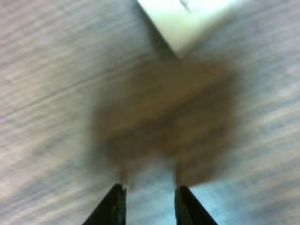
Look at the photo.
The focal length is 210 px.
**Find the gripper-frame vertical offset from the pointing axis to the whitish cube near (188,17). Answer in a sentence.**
In the end effector frame, the vertical misalignment between the approach axis and the whitish cube near (188,17) is 7.2 centimetres up.

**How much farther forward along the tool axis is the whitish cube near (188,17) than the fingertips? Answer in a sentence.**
The remaining forward travel before the fingers are even with the whitish cube near (188,17) is 1.6 centimetres.

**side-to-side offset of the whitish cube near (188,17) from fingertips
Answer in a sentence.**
Centering the tool tip on the whitish cube near (188,17) calls for a sideways translation of 1.2 centimetres to the right.

